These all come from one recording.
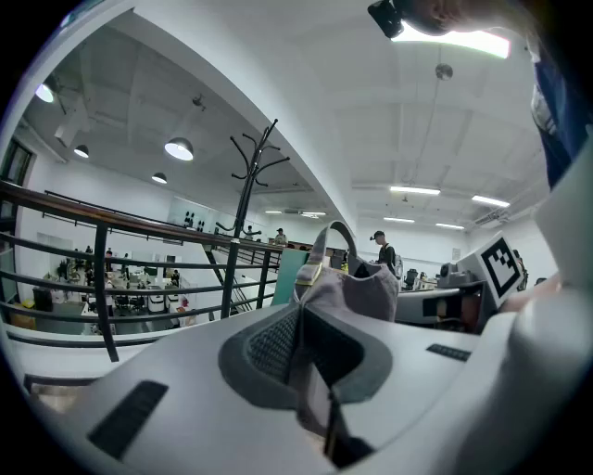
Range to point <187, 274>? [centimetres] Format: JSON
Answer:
{"result_cm": 402}
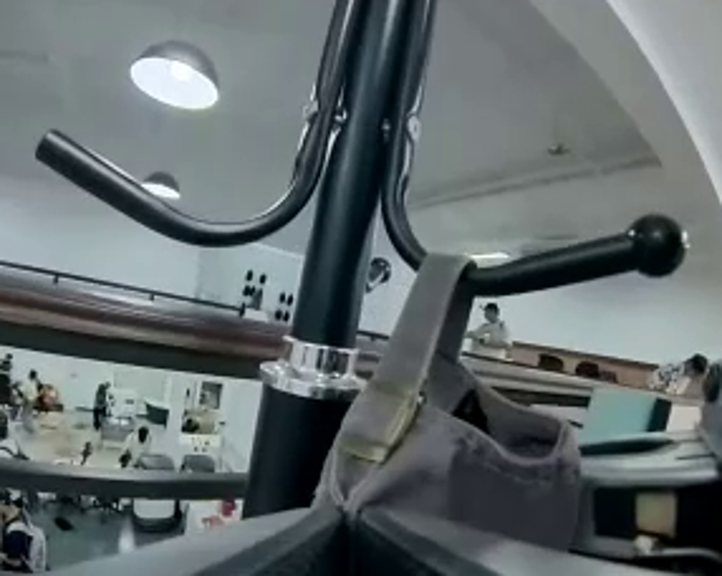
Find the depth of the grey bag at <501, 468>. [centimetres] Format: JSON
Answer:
{"result_cm": 12}
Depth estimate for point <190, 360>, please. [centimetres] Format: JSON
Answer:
{"result_cm": 44}
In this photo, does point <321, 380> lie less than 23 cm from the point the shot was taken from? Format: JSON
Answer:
{"result": true}
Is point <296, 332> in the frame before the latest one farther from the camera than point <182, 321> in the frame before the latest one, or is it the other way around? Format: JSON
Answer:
{"result": "point <182, 321> in the frame before the latest one"}
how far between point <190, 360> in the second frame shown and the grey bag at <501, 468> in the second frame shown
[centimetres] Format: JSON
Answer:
{"result_cm": 41}
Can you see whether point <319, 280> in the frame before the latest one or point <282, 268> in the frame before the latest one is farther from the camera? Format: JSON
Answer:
{"result": "point <282, 268> in the frame before the latest one"}
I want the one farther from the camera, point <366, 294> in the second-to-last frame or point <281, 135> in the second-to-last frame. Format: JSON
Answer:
{"result": "point <281, 135> in the second-to-last frame"}
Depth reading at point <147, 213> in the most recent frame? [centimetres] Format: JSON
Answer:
{"result_cm": 14}
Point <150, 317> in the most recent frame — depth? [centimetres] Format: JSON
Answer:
{"result_cm": 41}
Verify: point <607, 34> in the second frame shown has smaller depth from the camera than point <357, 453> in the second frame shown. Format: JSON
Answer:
{"result": false}
